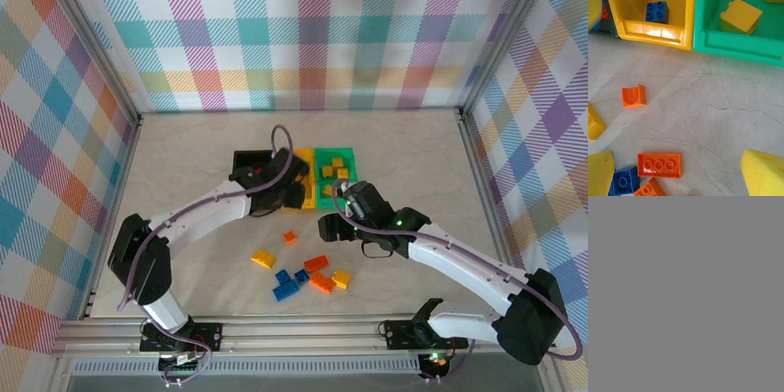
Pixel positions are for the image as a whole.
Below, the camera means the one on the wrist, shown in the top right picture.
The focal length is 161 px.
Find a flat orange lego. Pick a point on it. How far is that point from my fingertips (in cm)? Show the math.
Where the fingertips would meet: at (676, 159), depth ≈ 9.3 cm
Flat orange lego: at (659, 165), depth ≈ 22.5 cm
Forward = object depth − fingertip depth = 22.5 − 9.3 = 13.2 cm
Right of the fingertips ≈ -2.3 cm
Down from the fingertips ≈ 5.9 cm
Total distance = √(forward² + right² + down²) = √(13.2² + (-2.3)² + 5.9²) = 14.6 cm
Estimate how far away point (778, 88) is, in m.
0.20
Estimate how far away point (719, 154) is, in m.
0.21
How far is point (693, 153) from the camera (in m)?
0.22
